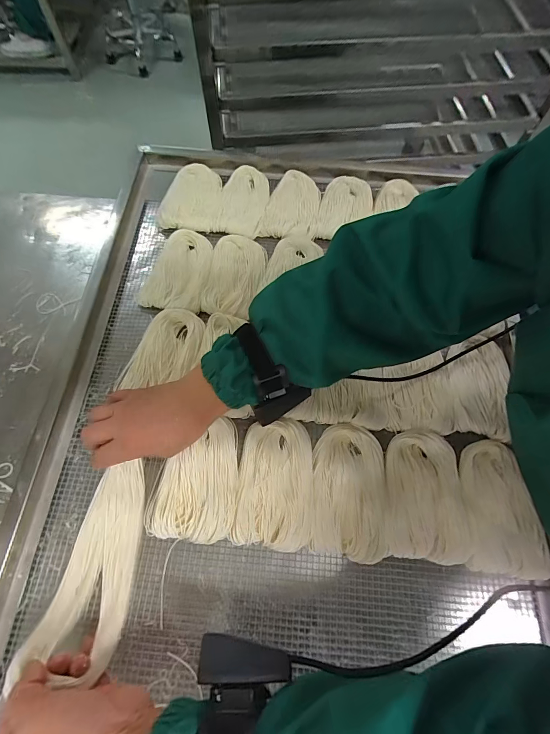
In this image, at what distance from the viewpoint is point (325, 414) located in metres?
0.429

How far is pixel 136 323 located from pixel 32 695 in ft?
1.237

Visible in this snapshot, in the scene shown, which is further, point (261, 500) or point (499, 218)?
point (261, 500)

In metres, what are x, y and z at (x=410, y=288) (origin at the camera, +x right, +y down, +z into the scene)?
(0.111, -0.065, 0.287)

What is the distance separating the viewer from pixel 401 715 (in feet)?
0.682

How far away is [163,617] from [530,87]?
1.331m

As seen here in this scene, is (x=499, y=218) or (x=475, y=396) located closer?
(x=499, y=218)

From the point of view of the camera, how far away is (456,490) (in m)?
0.392

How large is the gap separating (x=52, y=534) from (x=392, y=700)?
0.363 meters

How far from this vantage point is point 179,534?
14.65 inches

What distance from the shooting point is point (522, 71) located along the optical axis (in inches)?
33.83

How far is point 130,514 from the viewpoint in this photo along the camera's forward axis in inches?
14.98

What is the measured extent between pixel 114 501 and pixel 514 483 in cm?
45.1

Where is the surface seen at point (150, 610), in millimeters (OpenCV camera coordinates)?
(-129, 253, 361)

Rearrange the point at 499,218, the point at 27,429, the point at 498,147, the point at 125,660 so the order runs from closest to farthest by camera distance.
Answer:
the point at 499,218 → the point at 125,660 → the point at 27,429 → the point at 498,147

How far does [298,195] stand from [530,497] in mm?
526

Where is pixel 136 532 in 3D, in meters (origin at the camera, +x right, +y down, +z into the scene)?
(-0.149, 0.178, 0.375)

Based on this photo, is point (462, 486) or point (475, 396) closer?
point (462, 486)

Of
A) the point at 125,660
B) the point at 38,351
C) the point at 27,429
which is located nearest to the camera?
the point at 125,660

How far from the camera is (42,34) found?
154.6 cm

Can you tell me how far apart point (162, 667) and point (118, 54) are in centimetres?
249.1

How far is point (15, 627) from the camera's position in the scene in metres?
0.349

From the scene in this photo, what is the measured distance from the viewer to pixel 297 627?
0.357m
